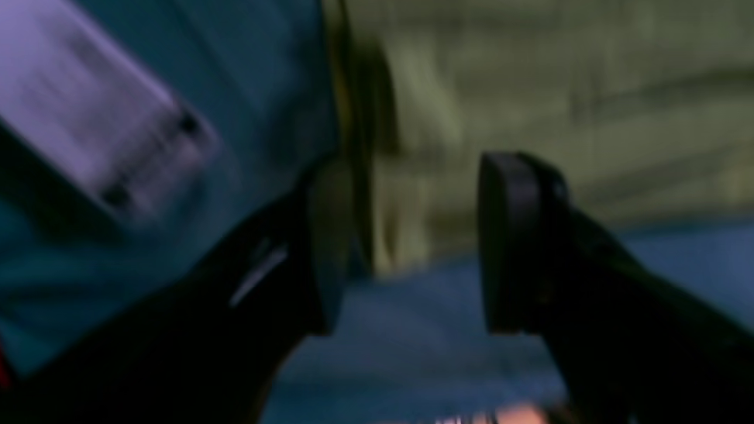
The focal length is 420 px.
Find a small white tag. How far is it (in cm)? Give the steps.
Location: (77, 99)
Edges: (4, 124), (96, 24)
Span in pixels = √((96 − 4)² + (124 − 24)²) = 136 px
Physical span ≈ 4.7 cm
Depth = focal length × physical span / span in pixels = 420 × 4.7 / 136 = 14.5 cm
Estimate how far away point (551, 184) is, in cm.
8.4
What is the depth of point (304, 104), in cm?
18.4
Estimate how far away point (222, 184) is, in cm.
17.7
